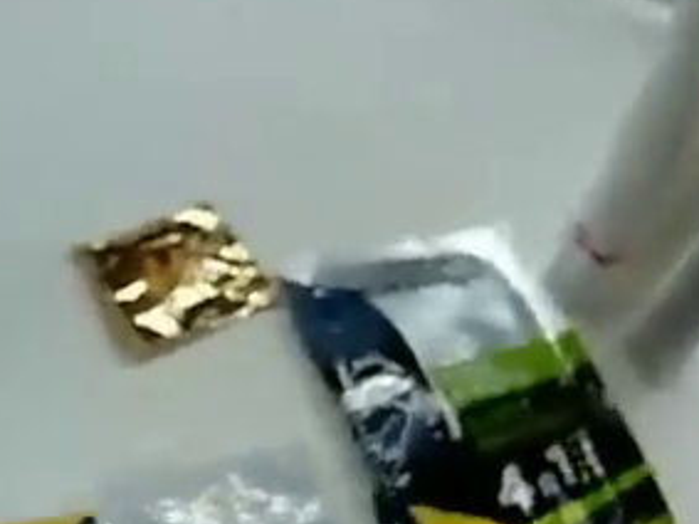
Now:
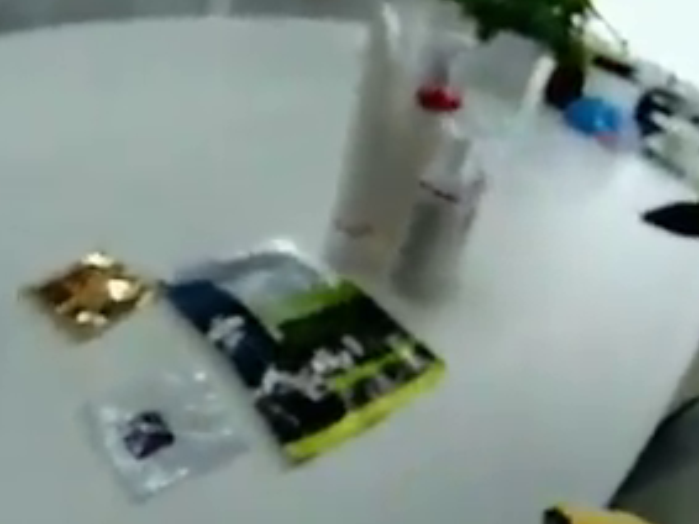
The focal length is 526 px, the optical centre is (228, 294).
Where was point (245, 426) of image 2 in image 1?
out of view
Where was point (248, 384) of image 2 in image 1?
[383, 509]
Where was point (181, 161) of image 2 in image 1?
[356, 83]
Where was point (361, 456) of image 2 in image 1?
out of view
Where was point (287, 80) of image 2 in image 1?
[498, 8]
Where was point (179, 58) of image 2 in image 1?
out of view
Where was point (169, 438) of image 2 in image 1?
out of view
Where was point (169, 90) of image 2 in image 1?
out of view
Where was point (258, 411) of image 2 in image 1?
out of view
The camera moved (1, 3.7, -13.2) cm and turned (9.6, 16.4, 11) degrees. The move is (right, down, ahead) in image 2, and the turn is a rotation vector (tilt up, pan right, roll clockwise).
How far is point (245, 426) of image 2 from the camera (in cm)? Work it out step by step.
Match in image 1: out of view, so can't triangulate
Depth by eye: about 25.5 cm
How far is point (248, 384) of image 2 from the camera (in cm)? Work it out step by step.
Match in image 1: (383, 509)
Lens distortion: too large to triangulate
Depth by eye: about 27.2 cm
